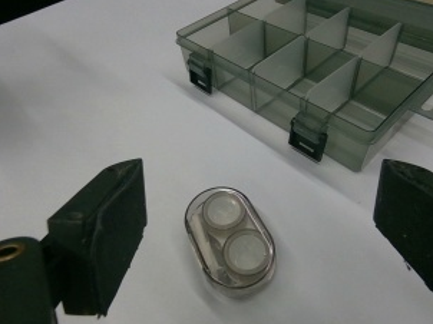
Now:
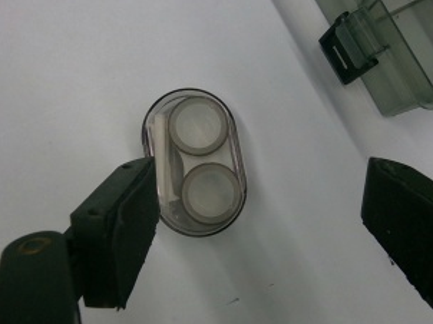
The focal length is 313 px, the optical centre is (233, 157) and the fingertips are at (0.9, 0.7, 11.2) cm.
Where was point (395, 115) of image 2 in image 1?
[362, 167]
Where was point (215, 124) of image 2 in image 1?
[235, 205]
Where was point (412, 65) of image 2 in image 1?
[345, 124]
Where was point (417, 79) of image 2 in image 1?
[359, 133]
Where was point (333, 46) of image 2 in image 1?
[299, 142]
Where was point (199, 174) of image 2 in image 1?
[233, 241]
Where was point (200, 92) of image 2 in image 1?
[217, 189]
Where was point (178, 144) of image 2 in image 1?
[212, 225]
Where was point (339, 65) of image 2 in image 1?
[307, 152]
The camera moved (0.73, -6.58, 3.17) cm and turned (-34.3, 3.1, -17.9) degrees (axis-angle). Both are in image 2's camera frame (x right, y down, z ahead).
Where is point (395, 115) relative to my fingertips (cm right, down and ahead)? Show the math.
Match in image 1: (362, 167)
Lens distortion: small
Corrected for the turn = (362, 167) rotated by (34.3, -3.1, 17.9) degrees = (380, 10)
Disparity in y = 10 − 115 = -105 px
Pixels from centre = 10 − 157 = -147 px
Depth = (focal length × move down − pixels from centre × move ahead) ÷ disparity = (313 × (-6.58) − (-147) × 3.17) ÷ (-105) = (-2059.54 − (-465.99)) ÷ (-105) = -1593.55 ÷ (-105) = 15.2 cm
Right of the camera = (x − centre x) × depth ÷ focal length = (395 − 233) × 15.2 ÷ 313 = 7.9 cm
Down from the camera = (y − centre y) × depth ÷ focal length = (115 − 157) × 15.2 ÷ 313 = -2.0 cm
Offset = (right, down, depth) − fingertips = (7.9, -2.0, 15.2) − (0.9, 0.7, 11.2) = (7.0, -2.7, 4.0) cm
If I closed now, would that point be between the fingertips? no
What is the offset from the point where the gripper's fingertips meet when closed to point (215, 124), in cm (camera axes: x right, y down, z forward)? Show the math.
Match in image 1: (235, 205)
Lens distortion: small
Corrected for the turn = (235, 205) rotated by (34.3, -3.1, 17.9) degrees = (233, 6)
Disparity in y = 6 − 124 = -118 px
Pixels from centre = 6 − 157 = -151 px
Depth = (focal length × move down − pixels from centre × move ahead) ÷ disparity = (313 × (-6.58) − (-151) × 3.17) ÷ (-118) = (-2059.54 − (-478.67)) ÷ (-118) = -1580.87 ÷ (-118) = 13.4 cm
Right of the camera = (x − centre x) × depth ÷ focal length = (215 − 233) × 13.4 ÷ 313 = -0.8 cm
Down from the camera = (y − centre y) × depth ÷ focal length = (124 − 157) × 13.4 ÷ 313 = -1.4 cm
Offset = (right, down, depth) − fingertips = (-0.8, -1.4, 13.4) − (0.9, 0.7, 11.2) = (-1.7, -2.1, 2.2) cm
If I closed now, would that point be between the fingertips? no
